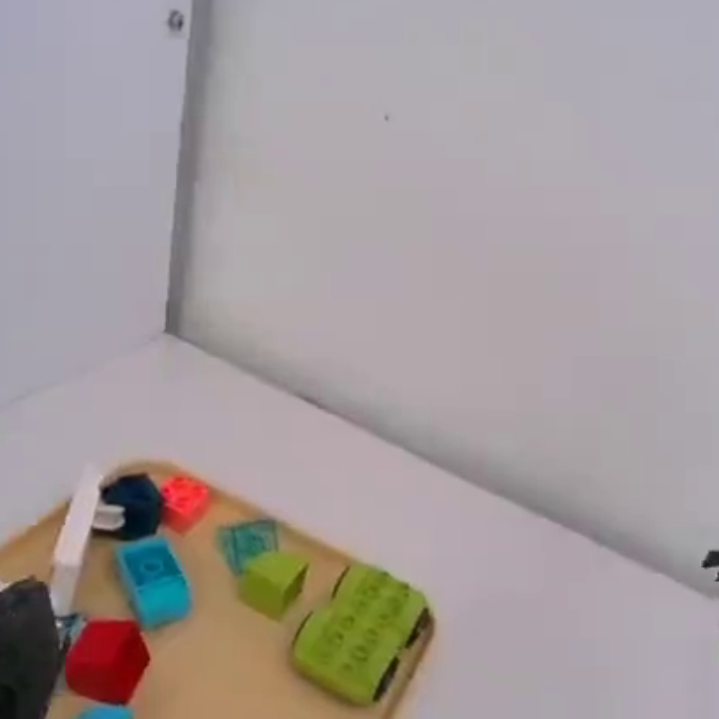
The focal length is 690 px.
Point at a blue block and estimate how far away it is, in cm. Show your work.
Location: (154, 580)
Edges: (141, 539), (168, 625)
Apparent span = √((168 - 141)² + (625 - 539)²) = 90 px
Actual span ≈ 5.8 cm
Depth = focal length · actual span / apparent span = 690 · 5.8 / 90 = 44.5 cm
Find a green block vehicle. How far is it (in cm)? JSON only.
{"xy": [360, 633], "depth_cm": 42.6}
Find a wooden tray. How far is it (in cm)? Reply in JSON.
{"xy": [242, 691], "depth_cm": 40.0}
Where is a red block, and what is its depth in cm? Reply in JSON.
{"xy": [108, 658], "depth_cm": 36.5}
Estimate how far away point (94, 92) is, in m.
0.531
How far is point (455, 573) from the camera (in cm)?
52.8
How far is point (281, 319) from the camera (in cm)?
70.2
